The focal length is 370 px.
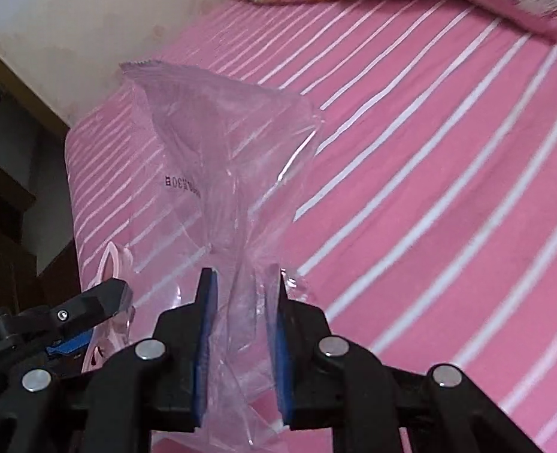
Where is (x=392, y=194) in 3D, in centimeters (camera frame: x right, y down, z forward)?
(12.9, -3.4, 40.4)

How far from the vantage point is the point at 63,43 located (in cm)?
126.1

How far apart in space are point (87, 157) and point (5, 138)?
2.840m

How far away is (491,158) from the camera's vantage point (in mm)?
359

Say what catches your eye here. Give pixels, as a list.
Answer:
- crumpled clear plastic bag [227, 189]

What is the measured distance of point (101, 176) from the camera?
0.818 m

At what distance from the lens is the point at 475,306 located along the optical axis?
29.2 cm

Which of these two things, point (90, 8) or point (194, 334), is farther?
point (90, 8)

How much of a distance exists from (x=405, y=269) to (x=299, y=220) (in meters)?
0.151

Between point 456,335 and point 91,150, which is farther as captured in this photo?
point 91,150

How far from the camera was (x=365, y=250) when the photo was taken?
38.4 centimetres

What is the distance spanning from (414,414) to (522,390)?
0.884ft

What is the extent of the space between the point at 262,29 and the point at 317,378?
948 millimetres

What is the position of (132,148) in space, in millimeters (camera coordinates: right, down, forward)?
(-342, -181, 806)

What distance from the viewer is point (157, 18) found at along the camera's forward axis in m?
1.419

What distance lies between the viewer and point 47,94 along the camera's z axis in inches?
52.86

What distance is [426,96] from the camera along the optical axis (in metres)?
0.456
